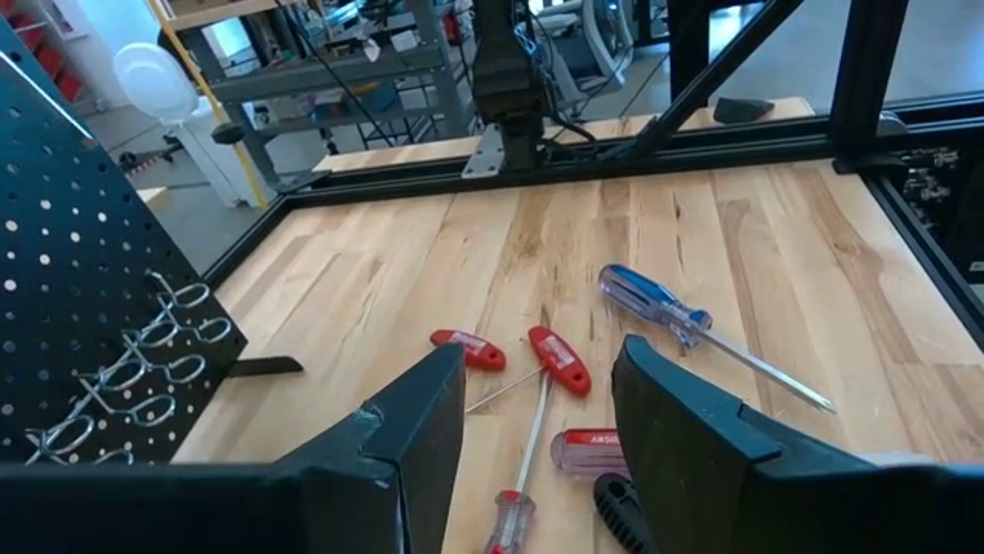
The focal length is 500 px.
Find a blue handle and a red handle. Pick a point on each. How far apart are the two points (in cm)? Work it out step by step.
Blue handle: pixel (640, 294), depth ≈ 41.1 cm
Red handle: pixel (561, 362), depth ≈ 38.0 cm
Gap across the image ≈ 8.5 cm
Depth gap = 41.1 - 38.0 = 3.1 cm
Distance = √(gap across the image² + depth gap²) = √(8.5² + 3.1²) = 9.0 cm
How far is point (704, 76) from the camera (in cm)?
52.9
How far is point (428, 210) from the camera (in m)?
0.654
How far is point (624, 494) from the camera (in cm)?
28.1
